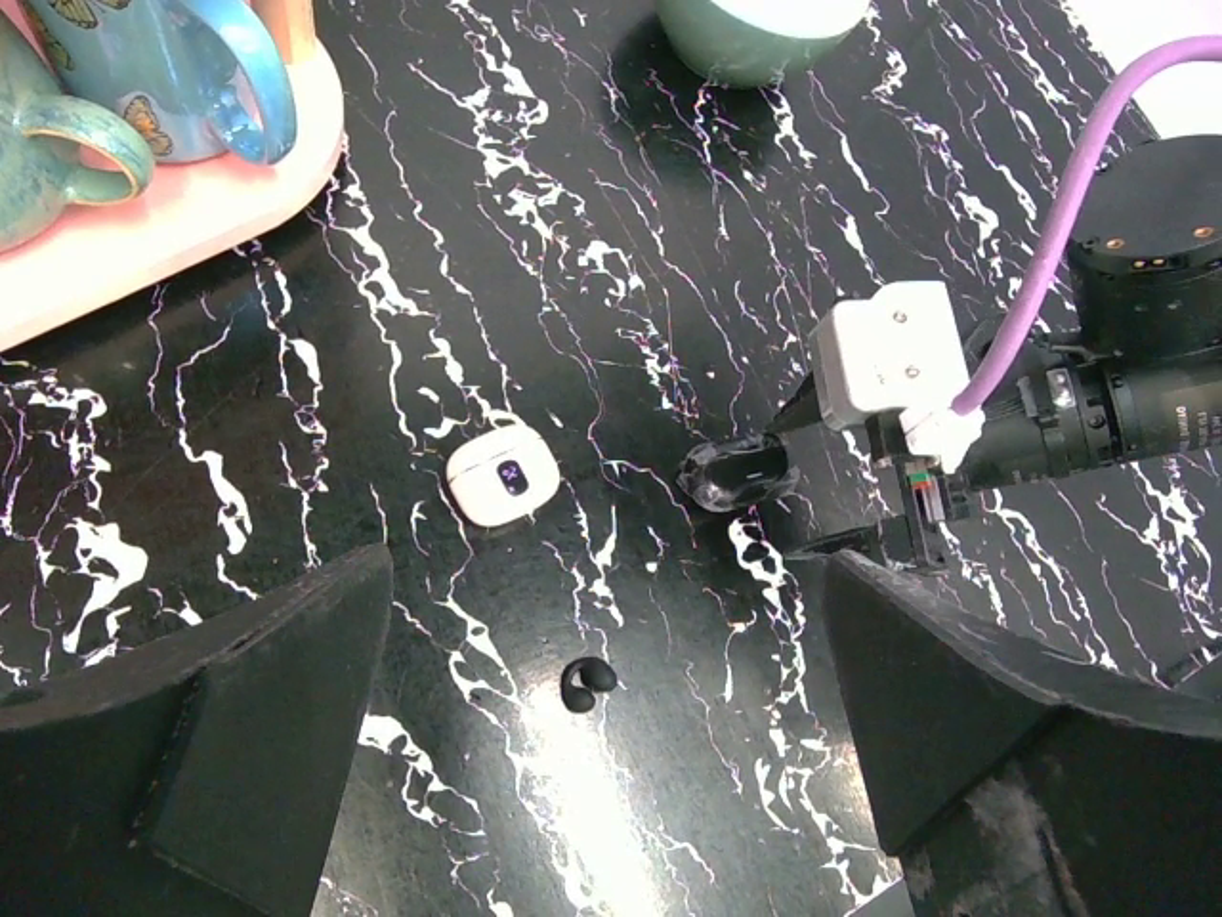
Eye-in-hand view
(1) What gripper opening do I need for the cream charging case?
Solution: 5.3 centimetres
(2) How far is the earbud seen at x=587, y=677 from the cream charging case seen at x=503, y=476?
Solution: 10.7 centimetres
